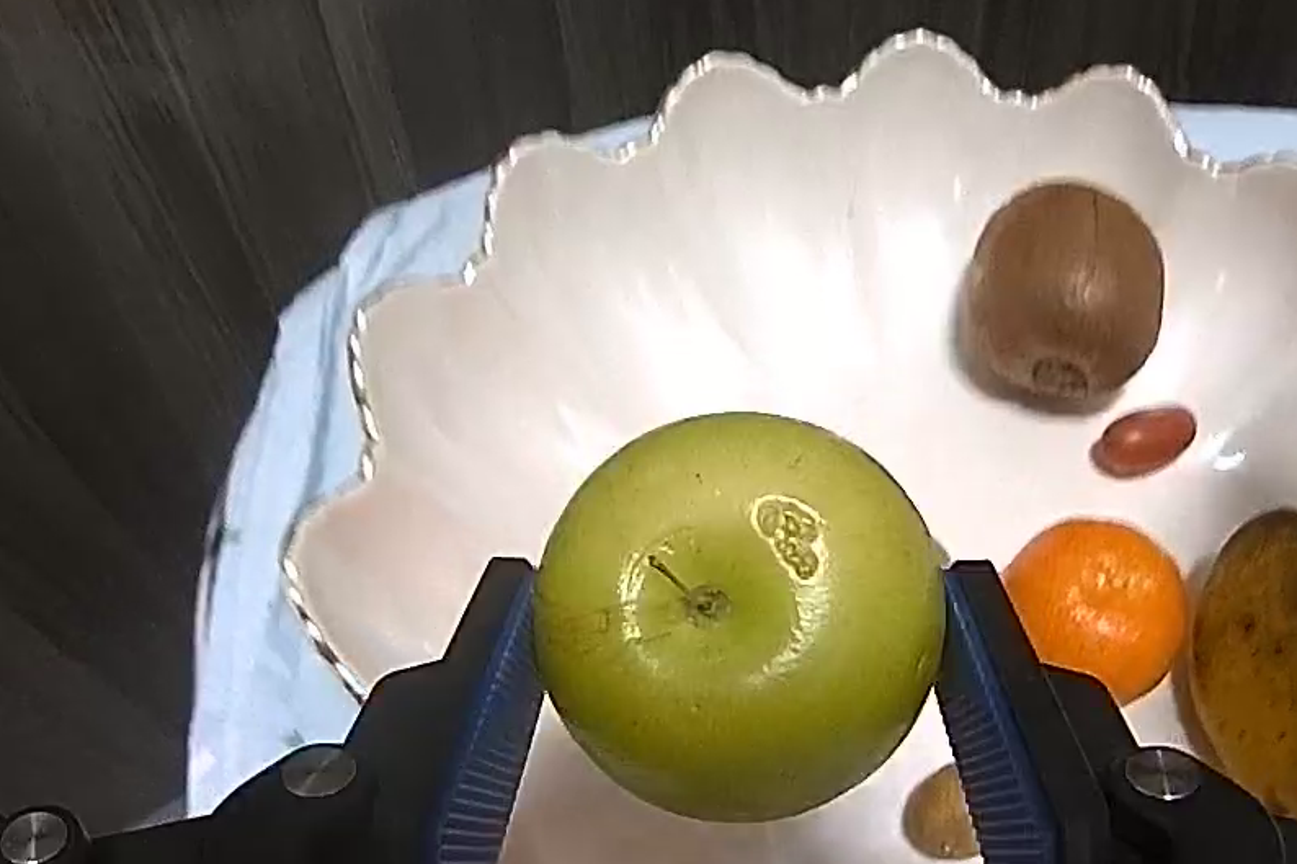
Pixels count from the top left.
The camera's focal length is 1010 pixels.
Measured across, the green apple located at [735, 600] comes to 4.3 cm.
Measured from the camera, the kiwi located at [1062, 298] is 25.0 cm away.
